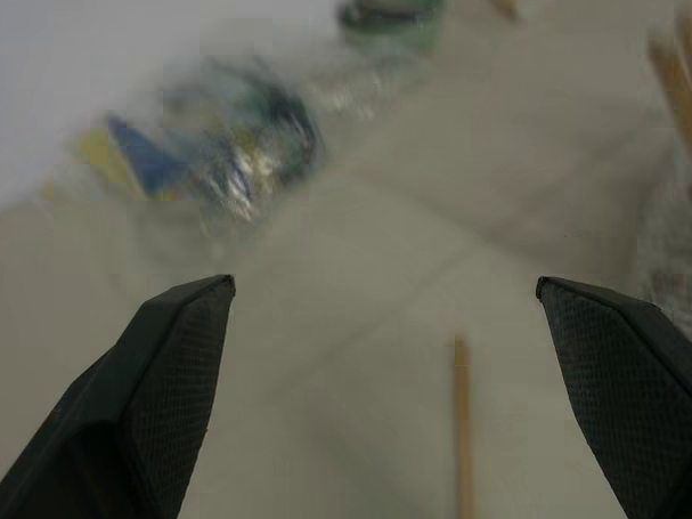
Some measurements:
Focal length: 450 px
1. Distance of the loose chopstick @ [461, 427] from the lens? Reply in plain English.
26.1 cm or so.
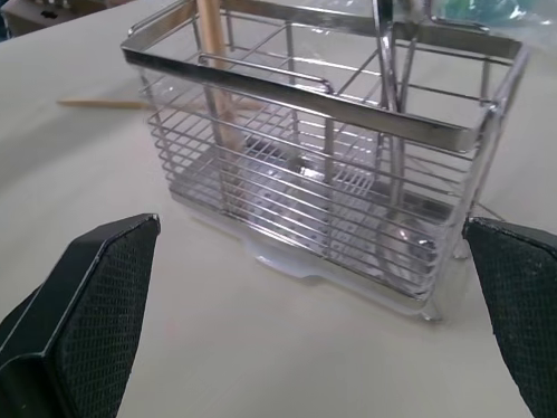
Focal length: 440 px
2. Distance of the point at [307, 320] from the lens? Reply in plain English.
26.6 cm or so.
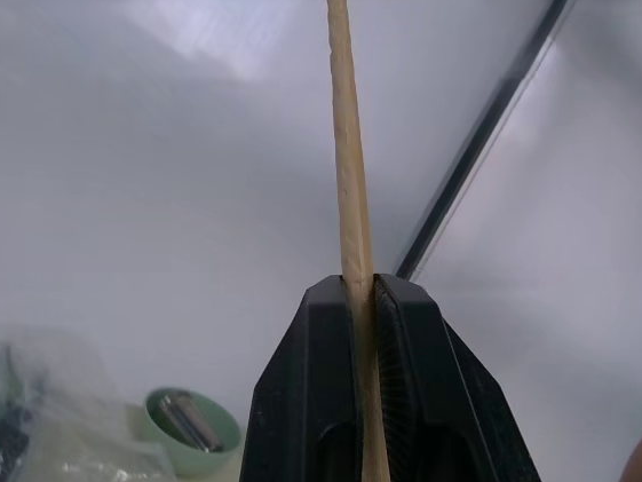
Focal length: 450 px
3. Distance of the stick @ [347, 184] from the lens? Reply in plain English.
10.2 cm or so.
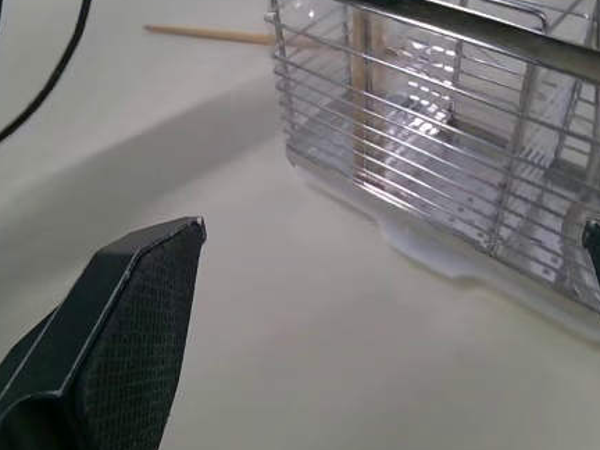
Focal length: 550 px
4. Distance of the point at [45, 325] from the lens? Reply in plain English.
6.6 cm or so.
